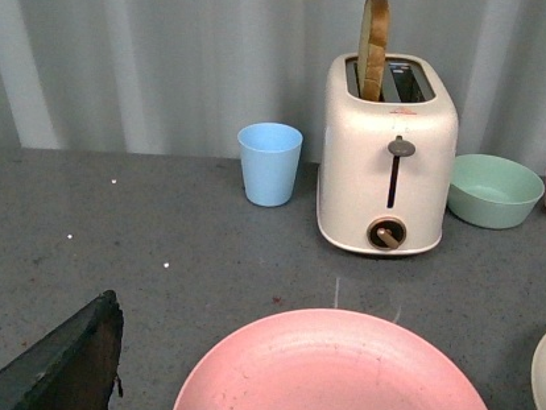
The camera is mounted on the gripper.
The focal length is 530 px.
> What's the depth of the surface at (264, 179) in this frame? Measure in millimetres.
It's 630 millimetres away.
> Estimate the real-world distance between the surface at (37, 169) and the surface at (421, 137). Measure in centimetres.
I'd say 52.6 centimetres.
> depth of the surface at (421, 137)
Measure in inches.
19.4 inches.
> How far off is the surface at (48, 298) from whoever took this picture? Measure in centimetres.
Around 51.2 centimetres.
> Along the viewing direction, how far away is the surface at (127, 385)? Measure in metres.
0.432 metres.
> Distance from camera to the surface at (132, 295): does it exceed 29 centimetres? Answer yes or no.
yes
